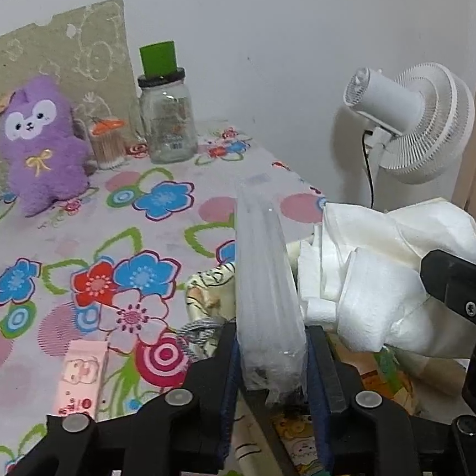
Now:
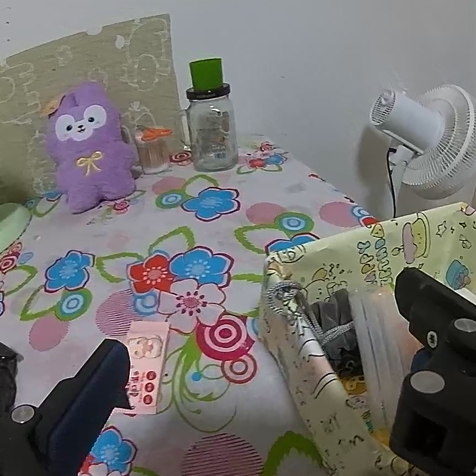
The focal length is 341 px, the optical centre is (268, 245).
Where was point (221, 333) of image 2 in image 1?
[161, 354]
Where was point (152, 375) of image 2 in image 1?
[87, 403]
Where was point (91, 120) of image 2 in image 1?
[40, 116]
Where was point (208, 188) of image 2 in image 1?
[162, 182]
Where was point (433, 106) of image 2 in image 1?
[412, 85]
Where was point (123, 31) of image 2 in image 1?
[74, 19]
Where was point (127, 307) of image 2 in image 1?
[68, 322]
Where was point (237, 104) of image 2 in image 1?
[199, 89]
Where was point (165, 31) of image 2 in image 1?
[119, 15]
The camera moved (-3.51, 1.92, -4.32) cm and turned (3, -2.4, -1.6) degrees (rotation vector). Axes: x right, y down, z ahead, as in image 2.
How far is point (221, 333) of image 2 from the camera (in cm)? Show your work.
In image 1: (161, 354)
Lens distortion: too large to triangulate
Estimated depth ≈ 29.4 cm
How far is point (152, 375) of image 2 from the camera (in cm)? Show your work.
In image 1: (87, 403)
Lens distortion: too large to triangulate
Estimated depth ≈ 25.2 cm
